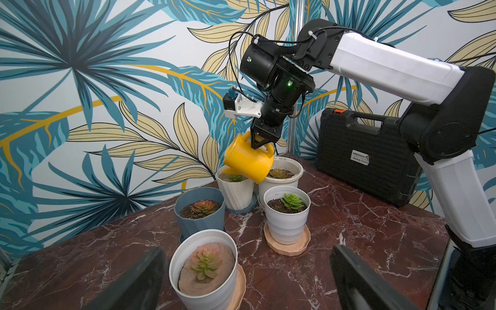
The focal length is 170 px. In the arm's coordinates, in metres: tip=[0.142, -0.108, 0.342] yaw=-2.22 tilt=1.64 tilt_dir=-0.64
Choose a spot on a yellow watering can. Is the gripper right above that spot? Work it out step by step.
Yellow watering can: at (252, 162)
Where the gripper would land: below the image
Gap right in the image ≈ 0.011 m
Gap up in the image ≈ 0.351 m
Image right, in the arm's axes = (cos(yaw), sin(yaw)) = (cos(-2.22), sin(-2.22)) = (-0.605, -0.797)
Image up, in the arm's axes = (-sin(yaw), cos(yaw)) = (0.797, -0.605)
Move = gap right * image right + gap up * image up = 0.011 * (-0.605, -0.797) + 0.351 * (0.797, -0.605) = (0.273, -0.221) m
Target = tip + move = (0.142, -0.108) + (0.273, -0.221) = (0.415, -0.329) m
Distance to move = sqrt(0.273^2 + (-0.221)^2) = 0.351 m
Lined up (within 0.02 m)? 0.351 >= 0.02, so no
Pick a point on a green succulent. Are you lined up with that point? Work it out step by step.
Green succulent: at (292, 201)
Where the gripper would land: below the image
Gap right in the image ≈ 0.124 m
Gap up in the image ≈ 0.338 m
Image right, in the arm's axes = (cos(yaw), sin(yaw)) = (cos(-2.22), sin(-2.22)) = (-0.605, -0.797)
Image up, in the arm's axes = (-sin(yaw), cos(yaw)) = (0.797, -0.605)
Move = gap right * image right + gap up * image up = 0.124 * (-0.605, -0.797) + 0.338 * (0.797, -0.605) = (0.194, -0.303) m
Target = tip + move = (0.142, -0.108) + (0.194, -0.303) = (0.336, -0.411) m
Distance to move = sqrt(0.194^2 + (-0.303)^2) = 0.360 m
Lined up (within 0.02 m)? 0.360 >= 0.02, so no
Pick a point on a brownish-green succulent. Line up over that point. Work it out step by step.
Brownish-green succulent: at (205, 257)
Where the gripper would land: below the image
Gap right in the image ≈ -0.083 m
Gap up in the image ≈ 0.174 m
Image right, in the arm's axes = (cos(yaw), sin(yaw)) = (cos(-2.22), sin(-2.22)) = (-0.605, -0.797)
Image up, in the arm's axes = (-sin(yaw), cos(yaw)) = (0.797, -0.605)
Move = gap right * image right + gap up * image up = -0.083 * (-0.605, -0.797) + 0.174 * (0.797, -0.605) = (0.189, -0.039) m
Target = tip + move = (0.142, -0.108) + (0.189, -0.039) = (0.331, -0.147) m
Distance to move = sqrt(0.189^2 + (-0.039)^2) = 0.193 m
Lined up before moving (within 0.02 m)? 0.193 >= 0.02, so no
